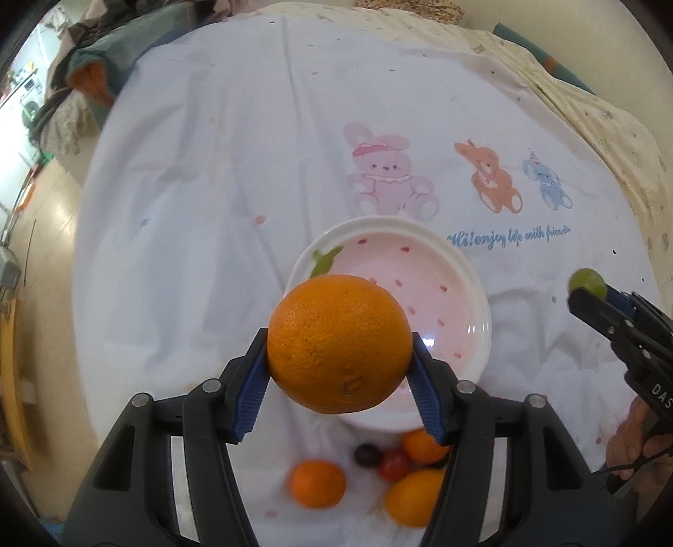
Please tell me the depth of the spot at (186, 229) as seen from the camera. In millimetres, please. 222
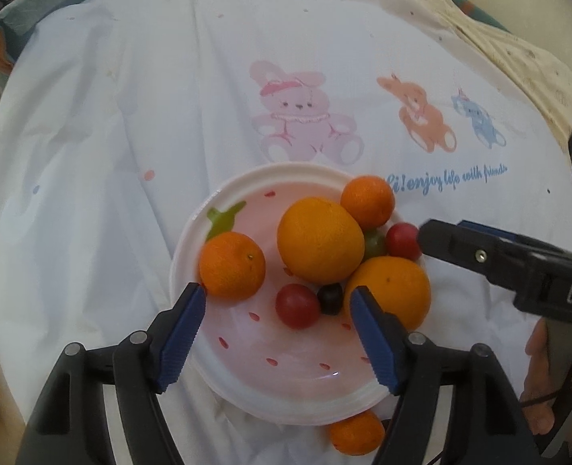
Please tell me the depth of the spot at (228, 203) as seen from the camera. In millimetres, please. 178
